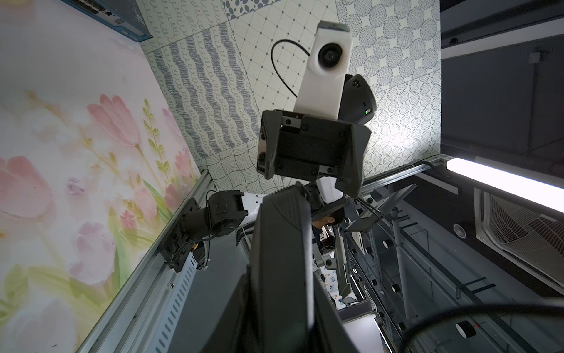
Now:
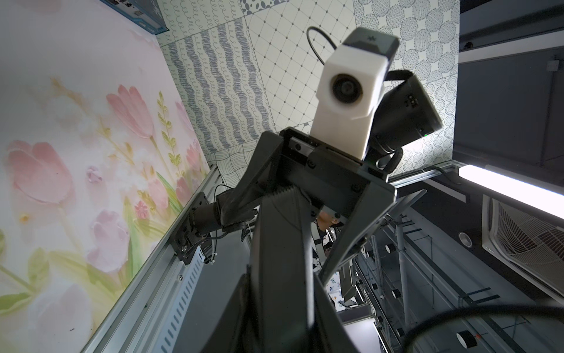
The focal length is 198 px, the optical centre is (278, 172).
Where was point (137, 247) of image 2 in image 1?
[123, 257]
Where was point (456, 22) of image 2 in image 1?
[437, 19]
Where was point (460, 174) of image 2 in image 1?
[448, 167]
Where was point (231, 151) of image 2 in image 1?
[222, 155]
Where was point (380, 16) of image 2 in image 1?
[363, 16]
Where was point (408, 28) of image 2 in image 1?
[390, 27]
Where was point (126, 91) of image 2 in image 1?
[109, 100]
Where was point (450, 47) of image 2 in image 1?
[432, 44]
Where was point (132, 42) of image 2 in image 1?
[114, 50]
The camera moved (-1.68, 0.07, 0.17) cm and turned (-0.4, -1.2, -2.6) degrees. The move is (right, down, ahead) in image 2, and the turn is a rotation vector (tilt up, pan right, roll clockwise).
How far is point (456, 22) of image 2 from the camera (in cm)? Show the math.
Same point in image 1: (437, 19)
Lens distortion: small, but non-square pixels can throw off triangulation
Estimated depth ≈ 65.6 cm
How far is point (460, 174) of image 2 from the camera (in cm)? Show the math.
Same point in image 1: (448, 167)
Lens distortion: small
Corrected for the turn = (448, 167) rotated by (0.4, 1.2, 2.6) degrees = (455, 173)
Shift in x = 455 - 460 = -5 px, too small to triangulate
Estimated depth ≈ 72.6 cm
